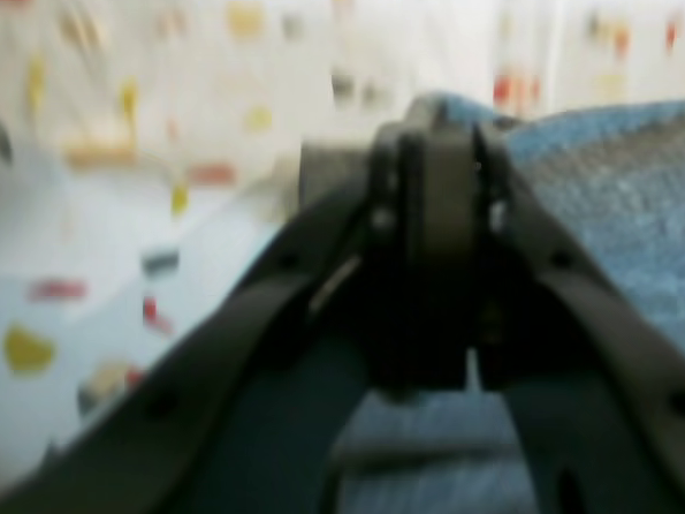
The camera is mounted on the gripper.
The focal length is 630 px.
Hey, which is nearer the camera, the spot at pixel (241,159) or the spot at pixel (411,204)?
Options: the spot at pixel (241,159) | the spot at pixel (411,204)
the spot at pixel (411,204)
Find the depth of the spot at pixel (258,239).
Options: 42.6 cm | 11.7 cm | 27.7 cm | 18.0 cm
18.0 cm
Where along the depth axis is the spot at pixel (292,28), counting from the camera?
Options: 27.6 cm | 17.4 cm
17.4 cm
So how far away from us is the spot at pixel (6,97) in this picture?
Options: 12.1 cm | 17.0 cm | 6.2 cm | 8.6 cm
17.0 cm
